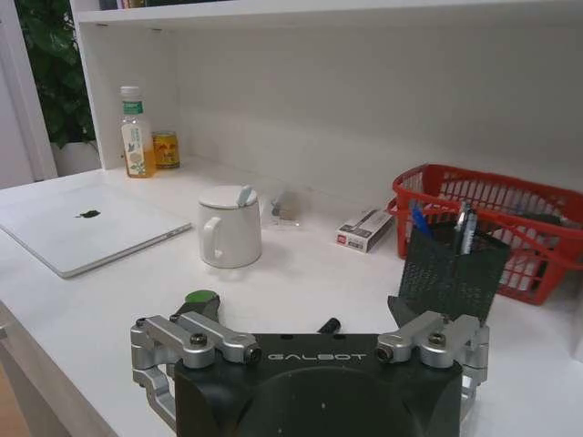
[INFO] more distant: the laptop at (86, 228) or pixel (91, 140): Pixel (91, 140).
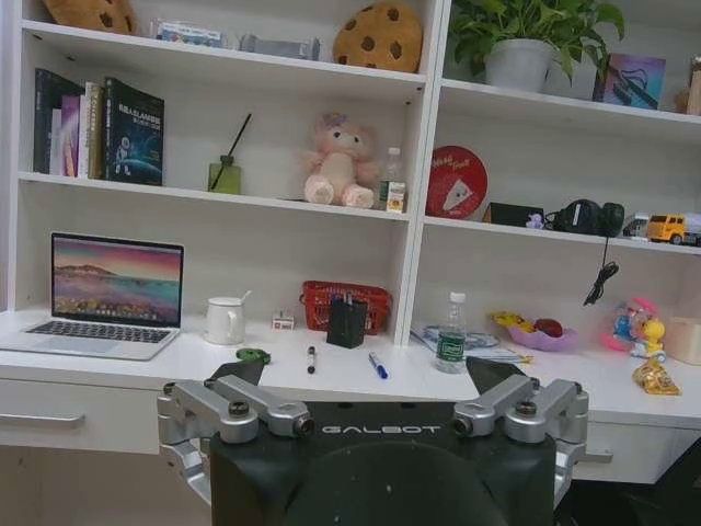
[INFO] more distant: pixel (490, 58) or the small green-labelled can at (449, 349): Pixel (490, 58).
